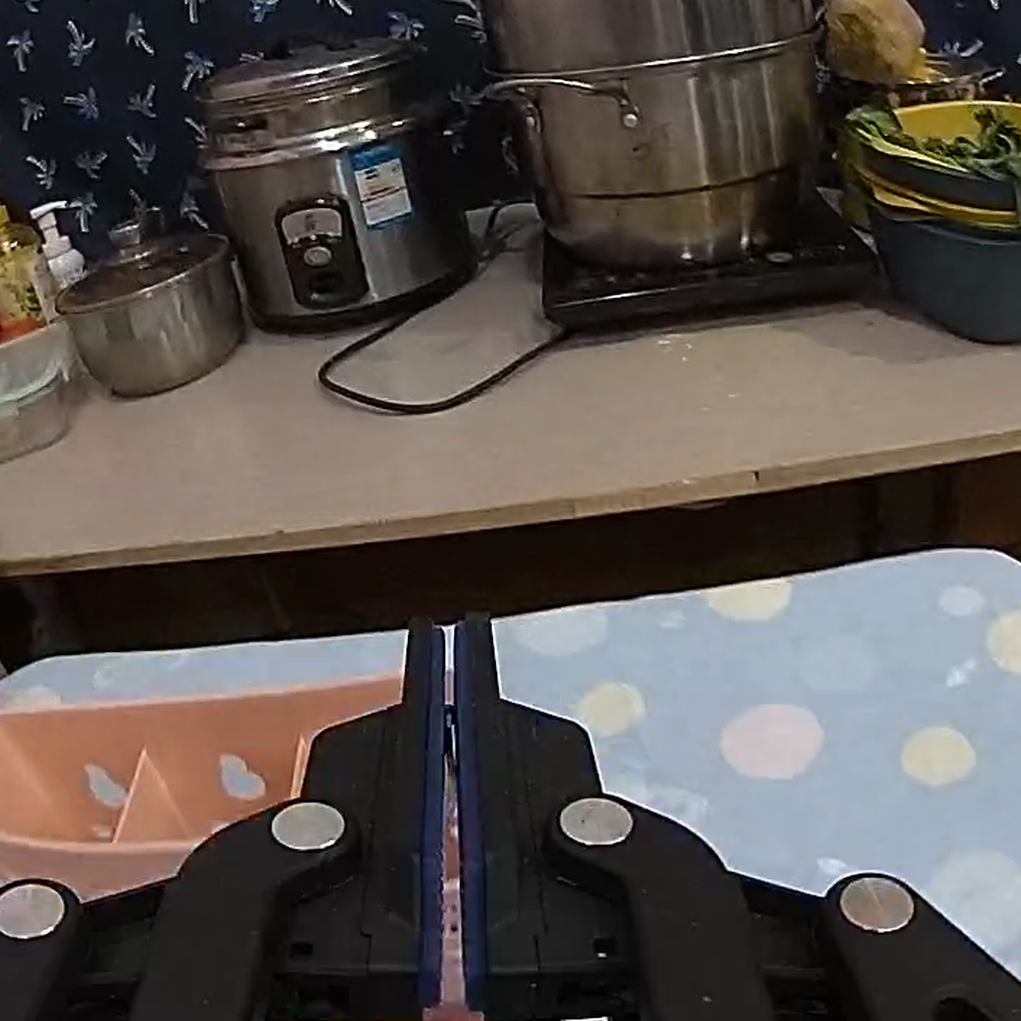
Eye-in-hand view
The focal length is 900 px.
(1) Which direction, right or left, gets the rice cooker over to the blue cloth located at (64, 65)?
1. right
2. left
Solution: 2. left
(2) Looking from the rice cooker in the image, is the blue cloth located at (64, 65) up or down?
1. up
2. down
Solution: 1. up
(3) Does the rice cooker span less than 40 centimetres in width?
1. Yes
2. No
Solution: 1. Yes
